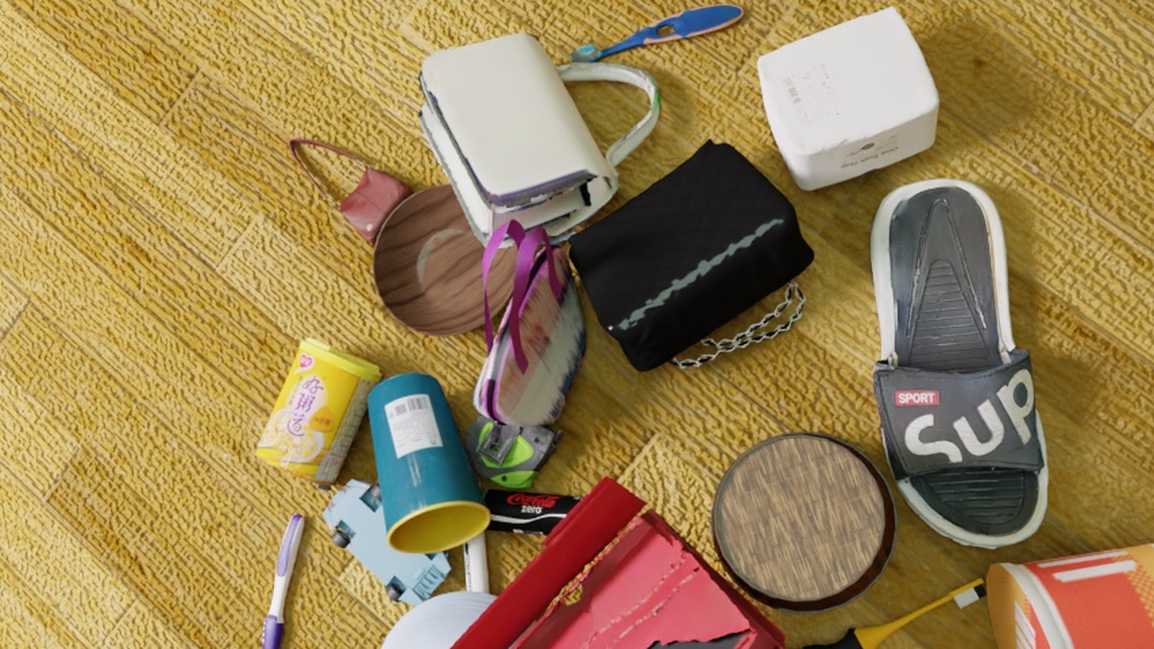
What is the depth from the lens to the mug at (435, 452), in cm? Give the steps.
Edges: (412, 373), (442, 551)
Physical size across the line of sight ~ 13.6 cm
Size in pixels = sqrt((442 - 412)**2 + (551 - 373)**2) = 181 px
Focal length ~ 1240 px
Depth = focal length * physical size / size in pixels = 1240 * 13.6 / 181 = 93.2 cm
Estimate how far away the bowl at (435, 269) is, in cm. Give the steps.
Edges: (443, 185), (443, 335)
Physical size across the line of sight ~ 11.8 cm
Size in pixels = 335 - 185 = 150 px
Depth = focal length * physical size / size in pixels = 1240 * 11.8 / 150 = 97.5 cm
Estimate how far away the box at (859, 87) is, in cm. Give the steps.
Edges: (770, 128), (930, 71)
Physical size across the line of sight ~ 12.3 cm
Size in pixels = sqrt((930 - 770)**2 + (128 - 71)**2) = 170 px
Depth = focal length * physical size / size in pixels = 1240 * 12.3 / 170 = 89.7 cm
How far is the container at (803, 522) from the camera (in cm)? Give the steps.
Edges: (710, 522), (895, 522)
Physical size across the line of sight ~ 12.3 cm
Size in pixels = 895 - 710 = 185 px
Depth = focal length * physical size / size in pixels = 1240 * 12.3 / 185 = 82.4 cm
